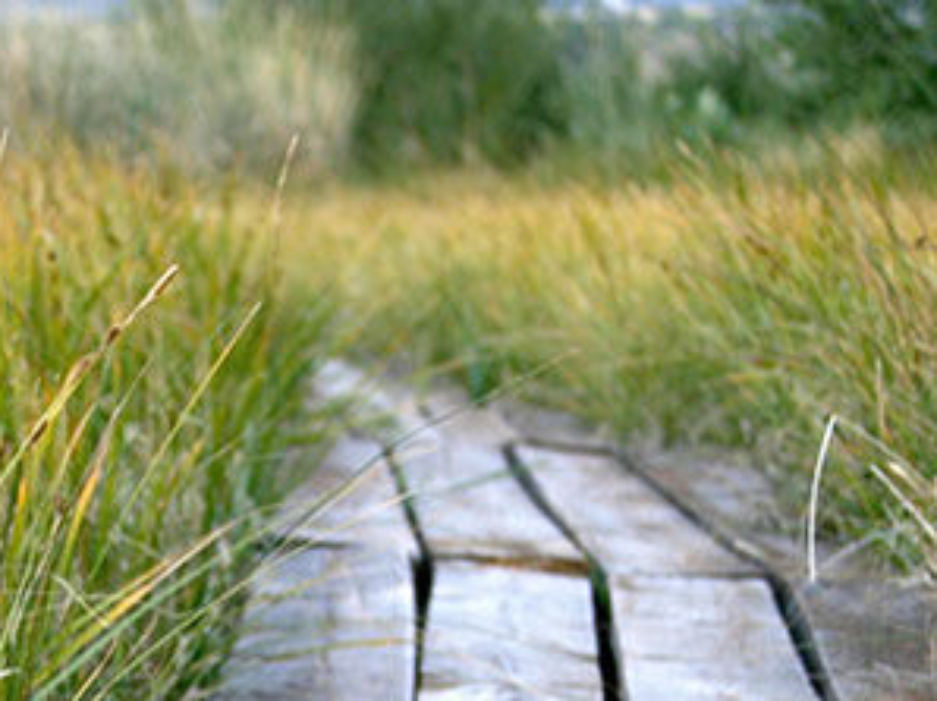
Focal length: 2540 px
measured depth of the wooden plank at (627, 517): 2.9 metres.
